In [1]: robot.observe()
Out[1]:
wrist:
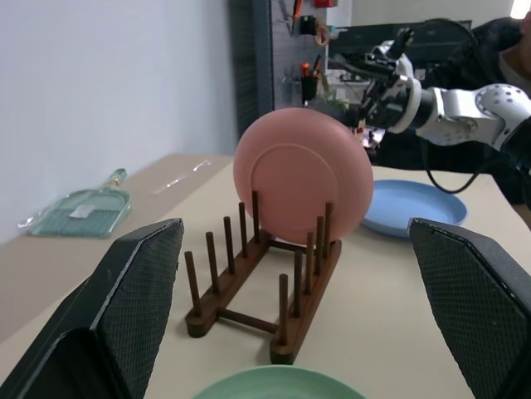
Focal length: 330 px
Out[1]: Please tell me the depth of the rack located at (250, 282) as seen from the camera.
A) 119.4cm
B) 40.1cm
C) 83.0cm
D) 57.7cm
B)

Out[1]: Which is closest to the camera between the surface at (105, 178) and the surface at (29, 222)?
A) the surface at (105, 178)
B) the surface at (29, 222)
B)

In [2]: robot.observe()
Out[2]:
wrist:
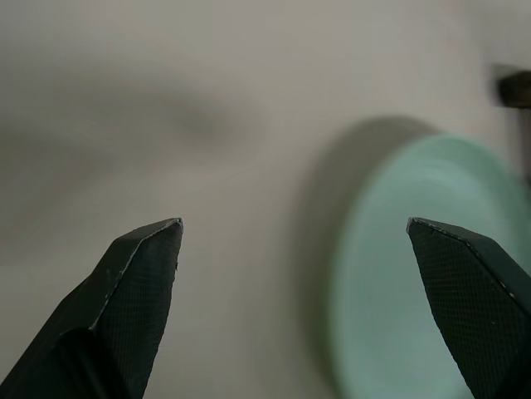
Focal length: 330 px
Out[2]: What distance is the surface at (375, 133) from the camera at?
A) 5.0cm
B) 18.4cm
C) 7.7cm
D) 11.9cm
B)

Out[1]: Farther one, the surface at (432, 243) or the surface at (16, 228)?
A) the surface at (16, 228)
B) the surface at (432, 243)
A)

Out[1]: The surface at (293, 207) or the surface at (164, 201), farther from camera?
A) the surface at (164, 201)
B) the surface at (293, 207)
A)

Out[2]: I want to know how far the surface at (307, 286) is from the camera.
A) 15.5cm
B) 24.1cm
A)

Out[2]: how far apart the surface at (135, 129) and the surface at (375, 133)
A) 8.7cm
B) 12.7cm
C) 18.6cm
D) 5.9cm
B)

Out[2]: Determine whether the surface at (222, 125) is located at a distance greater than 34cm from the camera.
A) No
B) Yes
A)

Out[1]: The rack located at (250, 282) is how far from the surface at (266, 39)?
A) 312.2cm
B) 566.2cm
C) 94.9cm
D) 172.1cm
C)

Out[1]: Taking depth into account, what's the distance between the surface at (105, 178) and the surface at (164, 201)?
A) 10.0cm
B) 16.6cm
B)

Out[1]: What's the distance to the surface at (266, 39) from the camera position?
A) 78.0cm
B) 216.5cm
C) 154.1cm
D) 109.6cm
D)

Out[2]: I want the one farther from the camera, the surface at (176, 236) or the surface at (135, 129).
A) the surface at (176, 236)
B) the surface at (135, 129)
B)

